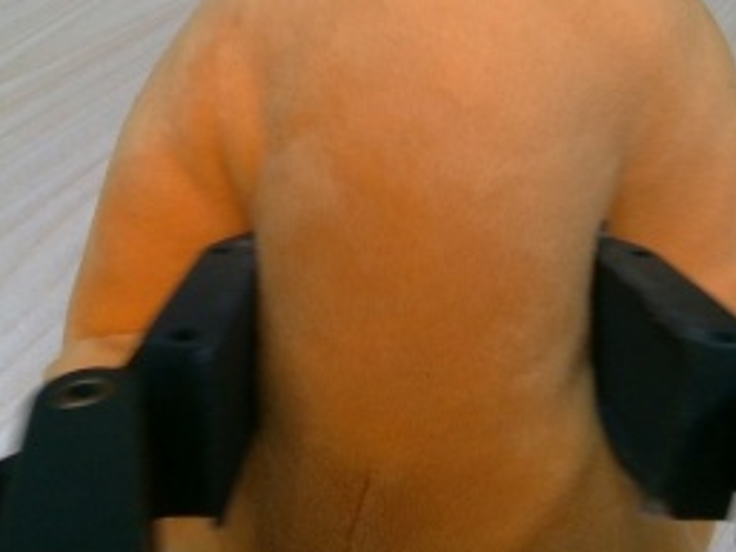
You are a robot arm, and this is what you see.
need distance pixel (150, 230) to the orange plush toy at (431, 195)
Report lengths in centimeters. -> 5.0 cm
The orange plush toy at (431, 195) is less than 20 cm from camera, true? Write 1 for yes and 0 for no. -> 1
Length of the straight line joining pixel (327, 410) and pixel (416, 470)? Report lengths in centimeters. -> 1.5 cm
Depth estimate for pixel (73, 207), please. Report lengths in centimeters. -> 18.5 cm
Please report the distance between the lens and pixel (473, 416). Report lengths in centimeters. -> 8.5 cm
